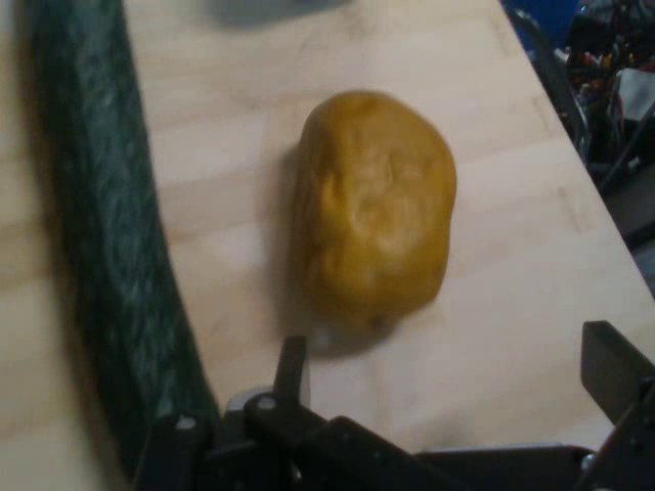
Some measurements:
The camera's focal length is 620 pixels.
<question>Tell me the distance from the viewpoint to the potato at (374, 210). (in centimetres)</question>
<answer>Roughly 21.4 centimetres from the viewpoint.</answer>
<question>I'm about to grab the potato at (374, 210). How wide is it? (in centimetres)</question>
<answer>It measures about 5.9 centimetres.</answer>
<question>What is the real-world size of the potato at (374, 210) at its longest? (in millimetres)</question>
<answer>Somewhere around 96 millimetres.</answer>
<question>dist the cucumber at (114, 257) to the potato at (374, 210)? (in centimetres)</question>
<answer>It comes to 8.9 centimetres.</answer>
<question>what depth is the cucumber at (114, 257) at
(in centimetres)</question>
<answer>Roughly 20.7 centimetres from the viewpoint.</answer>
